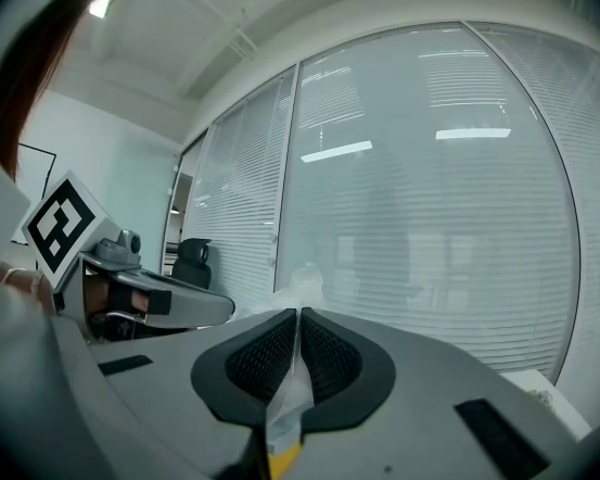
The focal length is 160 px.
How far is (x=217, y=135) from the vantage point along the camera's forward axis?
118.4 cm

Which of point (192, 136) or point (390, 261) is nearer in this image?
point (390, 261)

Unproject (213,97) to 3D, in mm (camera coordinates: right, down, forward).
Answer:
(-1123, -1772, 1498)

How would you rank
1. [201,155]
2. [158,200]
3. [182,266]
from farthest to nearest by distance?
[158,200] > [201,155] > [182,266]

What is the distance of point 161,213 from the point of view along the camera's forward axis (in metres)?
1.665

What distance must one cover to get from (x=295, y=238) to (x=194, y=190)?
115.3 centimetres

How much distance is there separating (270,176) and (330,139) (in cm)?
31.6

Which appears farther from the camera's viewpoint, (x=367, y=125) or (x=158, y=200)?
(x=158, y=200)

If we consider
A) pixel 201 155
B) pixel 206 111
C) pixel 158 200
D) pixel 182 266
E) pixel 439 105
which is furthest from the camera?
pixel 158 200

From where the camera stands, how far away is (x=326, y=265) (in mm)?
531

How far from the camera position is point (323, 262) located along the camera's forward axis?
1.761 feet

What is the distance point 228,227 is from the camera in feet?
2.831

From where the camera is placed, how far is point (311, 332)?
0.308 ft

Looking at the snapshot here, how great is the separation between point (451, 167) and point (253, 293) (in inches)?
33.58

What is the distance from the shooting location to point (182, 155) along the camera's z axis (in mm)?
1766

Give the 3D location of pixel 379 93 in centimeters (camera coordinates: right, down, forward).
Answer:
(30.8, -56.5, 45.7)

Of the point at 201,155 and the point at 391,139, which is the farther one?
the point at 201,155

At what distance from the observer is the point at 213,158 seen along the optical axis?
1129mm

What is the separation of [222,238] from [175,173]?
169.6 centimetres

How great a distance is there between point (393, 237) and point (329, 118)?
0.543m

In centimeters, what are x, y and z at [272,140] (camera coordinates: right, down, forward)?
(-14.4, -51.1, 75.4)

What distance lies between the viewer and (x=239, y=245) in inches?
31.18

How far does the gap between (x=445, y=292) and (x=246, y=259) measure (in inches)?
29.36
